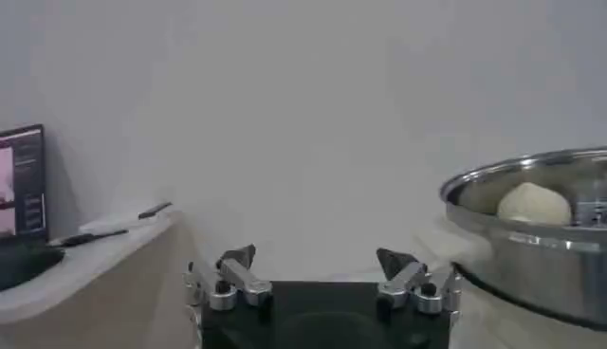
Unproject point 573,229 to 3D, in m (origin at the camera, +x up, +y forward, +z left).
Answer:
(-0.037, 0.212, -0.185)

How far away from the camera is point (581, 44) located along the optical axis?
1.778 feet

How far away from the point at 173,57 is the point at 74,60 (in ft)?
0.704

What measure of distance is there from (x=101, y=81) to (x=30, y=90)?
16.4cm

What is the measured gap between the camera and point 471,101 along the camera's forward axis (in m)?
0.580

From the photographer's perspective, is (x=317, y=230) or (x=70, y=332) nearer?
(x=317, y=230)

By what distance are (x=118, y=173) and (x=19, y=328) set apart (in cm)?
50.8

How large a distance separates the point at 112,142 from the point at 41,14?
284 mm

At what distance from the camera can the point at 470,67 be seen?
568 mm

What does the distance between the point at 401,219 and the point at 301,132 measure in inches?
10.69

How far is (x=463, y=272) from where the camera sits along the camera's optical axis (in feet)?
1.037

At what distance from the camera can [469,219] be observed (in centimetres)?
28.4

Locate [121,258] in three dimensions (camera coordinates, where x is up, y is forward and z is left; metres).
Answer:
(-0.129, 0.481, 0.278)

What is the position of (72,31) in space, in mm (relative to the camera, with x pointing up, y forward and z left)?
(290, 630, 464)

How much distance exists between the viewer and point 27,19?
0.633 metres

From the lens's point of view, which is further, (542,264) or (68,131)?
(68,131)

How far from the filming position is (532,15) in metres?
0.540

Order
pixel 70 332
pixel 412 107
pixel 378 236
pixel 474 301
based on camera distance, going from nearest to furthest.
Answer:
pixel 474 301, pixel 412 107, pixel 378 236, pixel 70 332

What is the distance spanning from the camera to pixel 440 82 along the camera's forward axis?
57.9cm

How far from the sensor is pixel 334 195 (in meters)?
0.645

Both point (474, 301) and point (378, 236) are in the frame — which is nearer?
point (474, 301)

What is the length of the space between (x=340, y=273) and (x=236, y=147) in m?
0.349

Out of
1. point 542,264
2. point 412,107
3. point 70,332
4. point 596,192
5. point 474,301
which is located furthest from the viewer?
point 70,332
